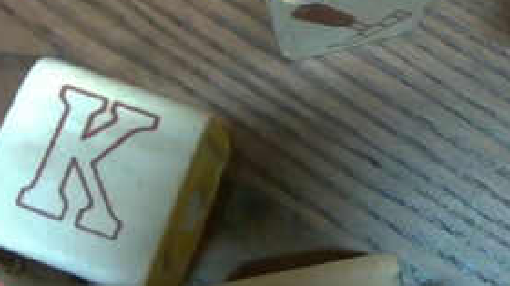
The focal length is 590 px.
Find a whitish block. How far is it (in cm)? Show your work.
Position in the image: (97, 183)
Edge pixels: (63, 271), (131, 86)
Span in pixels = sqrt((131 - 63)**2 + (271 - 86)**2) = 197 px
Real span ~ 2.9 cm
Distance from the camera = focal length * real span / span in pixels = 590 * 2.9 / 197 = 8.7 cm
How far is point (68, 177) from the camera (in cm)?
8.9
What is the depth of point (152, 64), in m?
0.12
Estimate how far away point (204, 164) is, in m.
0.10
